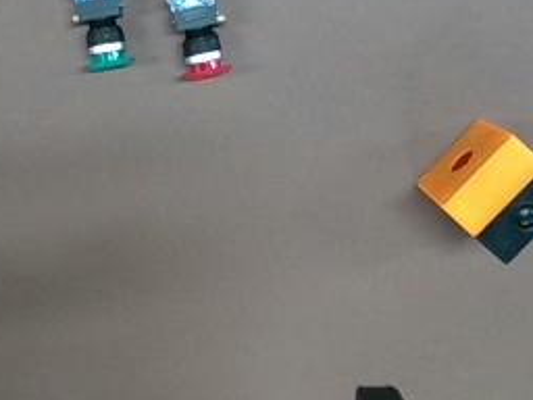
Measured across, the orange block near (486, 169) comes to seven centimetres.
The distance between the lens and the orange block near (486, 169) is fifty-six centimetres.
